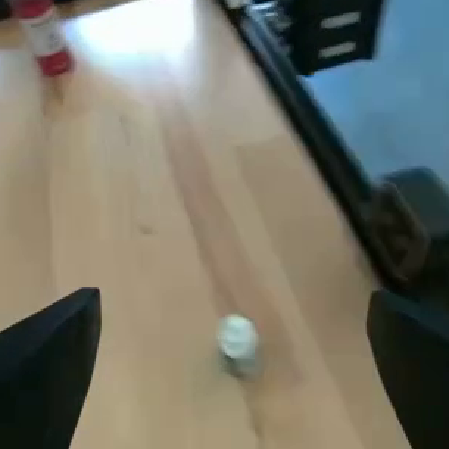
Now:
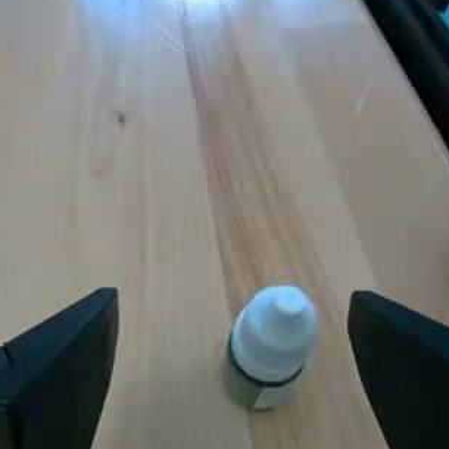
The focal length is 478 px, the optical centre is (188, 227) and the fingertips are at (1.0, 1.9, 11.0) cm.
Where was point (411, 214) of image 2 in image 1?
[318, 254]
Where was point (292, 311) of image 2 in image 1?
[238, 326]
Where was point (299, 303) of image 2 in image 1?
[240, 323]
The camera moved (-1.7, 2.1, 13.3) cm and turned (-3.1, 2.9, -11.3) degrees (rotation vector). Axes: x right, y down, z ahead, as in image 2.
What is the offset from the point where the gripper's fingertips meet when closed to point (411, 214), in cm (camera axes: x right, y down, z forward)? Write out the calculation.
Match in image 1: (318, 254)
Lens distortion: small
With the camera's turn undone = (318, 254) rotated by (3.1, -2.9, 11.3) degrees = (287, 250)
Disparity in x = 287 - 411 = -124 px
Pixels from centre = 287 - 188 = 99 px
Depth = (focal length * move right - pixels from centre * move ahead) / disparity = (478 * (-1.7) - 99 * 13.3) / (-124) = (-812.6 - 1316.7) / (-124) = -2129.3 / (-124) = 17.2 cm
Right of the camera = (x - centre x) * depth / focal length = (411 - 188) * 17.2 / 478 = 8.0 cm
Down from the camera = (y - centre y) * depth / focal length = (214 - 227) * 17.2 / 478 = -0.5 cm
From the fingertips = (right, down, depth) - fingertips = (8.0, -0.5, 17.2) - (1.0, 1.9, 11.0) = (7.0, -2.4, 6.2) cm
Between the fingers? no
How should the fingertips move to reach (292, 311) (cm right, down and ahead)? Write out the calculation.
Match in image 1: (238, 326)
Lens distortion: small
With the camera's turn undone = (238, 326) rotated by (3.1, -2.9, 11.3) degrees = (196, 305)
Disparity in x = 196 - 292 = -96 px
Pixels from centre = 196 - 188 = 8 px
Depth = (focal length * move right - pixels from centre * move ahead) / disparity = (478 * (-1.7) - 8 * 13.3) / (-96) = (-812.6 - 106.4) / (-96) = -919 / (-96) = 9.6 cm
Right of the camera = (x - centre x) * depth / focal length = (292 - 188) * 9.6 / 478 = 2.1 cm
Down from the camera = (y - centre y) * depth / focal length = (311 - 227) * 9.6 / 478 = 1.7 cm
From the fingertips = (right, down, depth) - fingertips = (2.1, 1.7, 9.6) - (1.0, 1.9, 11.0) = (1.1, -0.2, -1.4) cm
Between the fingers? yes
